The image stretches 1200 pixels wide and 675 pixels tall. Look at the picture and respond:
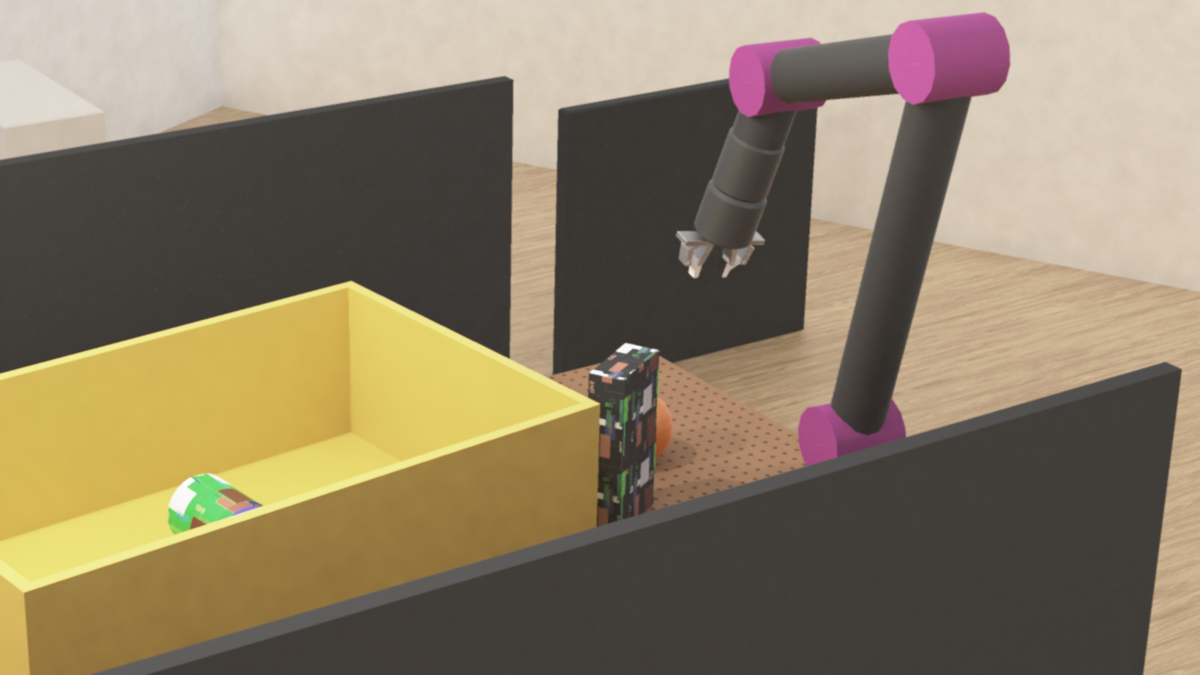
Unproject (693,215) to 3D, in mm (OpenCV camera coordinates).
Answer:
(188, -245, 4907)

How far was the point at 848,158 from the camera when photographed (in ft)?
18.91

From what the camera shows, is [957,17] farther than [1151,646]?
No

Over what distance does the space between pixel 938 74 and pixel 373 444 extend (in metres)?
0.81

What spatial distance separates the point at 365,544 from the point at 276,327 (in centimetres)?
42.5

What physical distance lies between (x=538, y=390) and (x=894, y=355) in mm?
340

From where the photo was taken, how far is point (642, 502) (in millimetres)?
2451

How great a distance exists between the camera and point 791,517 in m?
1.95

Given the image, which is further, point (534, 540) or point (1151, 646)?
point (1151, 646)

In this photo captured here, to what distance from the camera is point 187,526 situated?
2.31 m

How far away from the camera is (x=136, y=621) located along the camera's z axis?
2.01 metres

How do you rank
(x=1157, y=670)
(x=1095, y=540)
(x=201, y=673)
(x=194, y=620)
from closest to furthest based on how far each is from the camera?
1. (x=201, y=673)
2. (x=194, y=620)
3. (x=1095, y=540)
4. (x=1157, y=670)

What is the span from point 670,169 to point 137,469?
250.5cm

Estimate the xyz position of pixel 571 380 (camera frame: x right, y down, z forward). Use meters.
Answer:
(-0.033, 0.049, 2.769)

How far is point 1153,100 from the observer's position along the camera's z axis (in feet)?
17.63

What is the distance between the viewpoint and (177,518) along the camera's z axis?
2328 mm

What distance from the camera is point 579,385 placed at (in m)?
2.76
